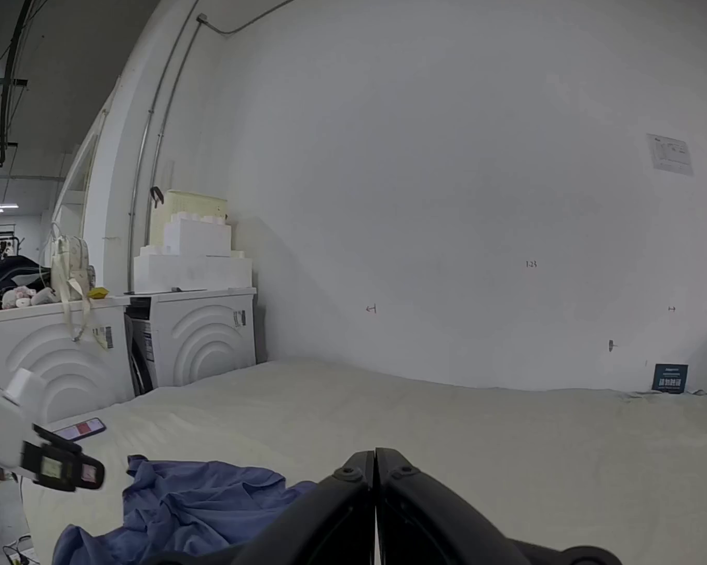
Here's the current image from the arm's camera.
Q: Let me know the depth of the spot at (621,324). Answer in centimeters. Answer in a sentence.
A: The depth of the spot at (621,324) is 76.6 cm.
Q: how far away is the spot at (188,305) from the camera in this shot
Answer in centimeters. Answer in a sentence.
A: The spot at (188,305) appears at a camera distance of 108.8 cm.
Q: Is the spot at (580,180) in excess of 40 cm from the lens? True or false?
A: True
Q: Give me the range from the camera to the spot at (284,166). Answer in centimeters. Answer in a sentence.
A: In camera coordinates, the spot at (284,166) has a depth of 149.5 cm.
